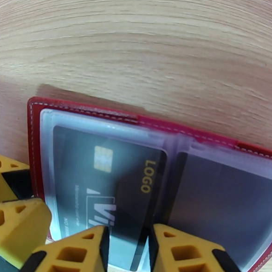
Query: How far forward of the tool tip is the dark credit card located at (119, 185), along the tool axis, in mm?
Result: 10 mm forward.
